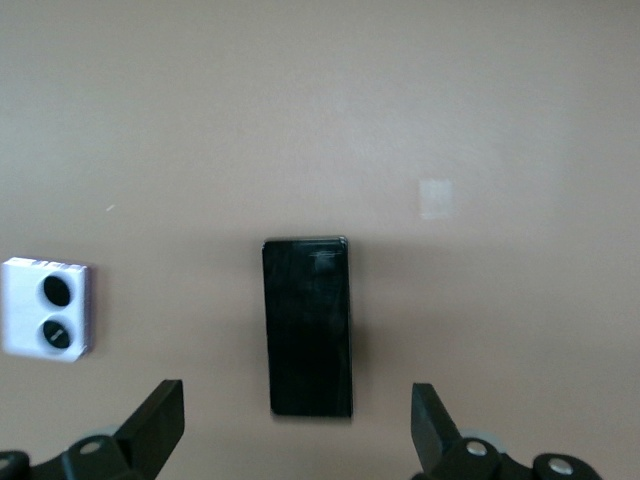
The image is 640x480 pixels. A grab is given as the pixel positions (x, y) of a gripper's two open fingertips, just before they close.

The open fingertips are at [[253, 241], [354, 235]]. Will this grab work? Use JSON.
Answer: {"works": false, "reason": "off_balance"}

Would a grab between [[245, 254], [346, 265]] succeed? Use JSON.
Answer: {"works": false, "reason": "off_balance"}

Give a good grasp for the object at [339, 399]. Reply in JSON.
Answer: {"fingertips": [[257, 329], [363, 328]]}

